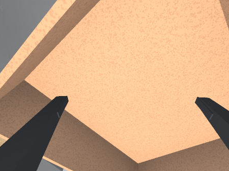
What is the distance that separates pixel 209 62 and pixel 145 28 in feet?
0.211

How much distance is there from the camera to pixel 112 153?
0.176 meters

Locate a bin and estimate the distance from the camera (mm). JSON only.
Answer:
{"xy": [131, 81], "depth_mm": 122}

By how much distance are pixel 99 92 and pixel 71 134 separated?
58 mm

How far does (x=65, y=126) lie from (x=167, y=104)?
116 mm

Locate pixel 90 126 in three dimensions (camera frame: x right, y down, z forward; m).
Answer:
(-0.032, 0.055, 0.165)

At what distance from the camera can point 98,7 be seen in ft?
0.290

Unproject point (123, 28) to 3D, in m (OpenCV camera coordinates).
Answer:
(0.007, -0.044, 0.096)

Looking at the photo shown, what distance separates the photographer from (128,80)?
122 millimetres

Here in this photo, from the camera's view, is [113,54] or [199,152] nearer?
[113,54]

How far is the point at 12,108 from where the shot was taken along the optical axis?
0.107m

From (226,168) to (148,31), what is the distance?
0.176 metres

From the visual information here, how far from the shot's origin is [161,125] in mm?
156

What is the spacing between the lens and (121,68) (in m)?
0.115

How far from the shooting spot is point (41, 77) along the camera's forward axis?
4.93 inches

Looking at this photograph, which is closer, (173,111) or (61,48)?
(61,48)

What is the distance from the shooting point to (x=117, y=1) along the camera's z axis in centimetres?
8.6

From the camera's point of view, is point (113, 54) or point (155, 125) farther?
point (155, 125)
